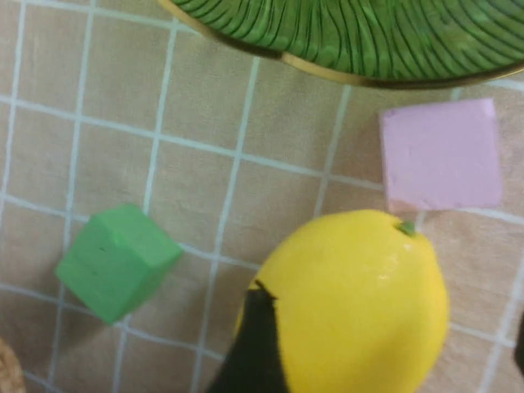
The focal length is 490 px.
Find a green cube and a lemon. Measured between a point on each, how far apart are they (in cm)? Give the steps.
Green cube: at (116, 262), depth ≈ 20.5 cm
Lemon: at (362, 295), depth ≈ 15.3 cm
Offset across the image ≈ 8.6 cm
Depth offset = 20.5 - 15.3 = 5.2 cm
Total distance = √(offset across the image² + depth offset²) = √(8.6² + 5.2²) = 10.0 cm
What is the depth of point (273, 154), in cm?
21.2
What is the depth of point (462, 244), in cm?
19.3
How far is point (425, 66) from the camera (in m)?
0.16
